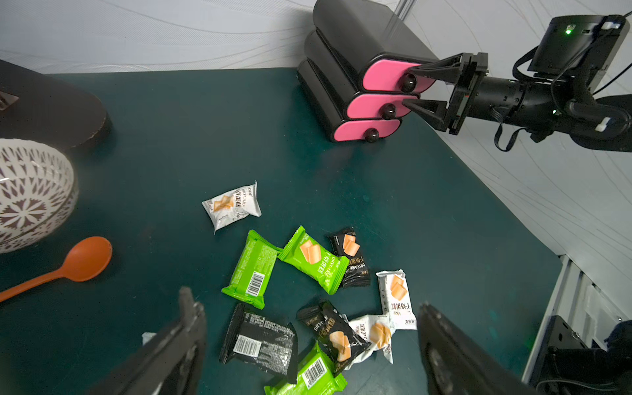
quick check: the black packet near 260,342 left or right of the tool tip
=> left
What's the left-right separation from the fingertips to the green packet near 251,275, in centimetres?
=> 7.5 to the left
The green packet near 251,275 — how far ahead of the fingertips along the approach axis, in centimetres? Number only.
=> 13.6
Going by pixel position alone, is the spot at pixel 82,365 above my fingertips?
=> No
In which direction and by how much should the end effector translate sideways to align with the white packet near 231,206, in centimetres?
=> 11.0 to the left
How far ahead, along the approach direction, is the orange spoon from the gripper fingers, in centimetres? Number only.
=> 10.9
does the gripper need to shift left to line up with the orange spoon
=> Yes
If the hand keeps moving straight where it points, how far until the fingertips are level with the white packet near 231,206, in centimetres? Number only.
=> 19.8
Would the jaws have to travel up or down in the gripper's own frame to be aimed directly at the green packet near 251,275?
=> down
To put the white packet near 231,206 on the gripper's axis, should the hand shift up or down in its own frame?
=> down
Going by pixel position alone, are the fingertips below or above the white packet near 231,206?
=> Below
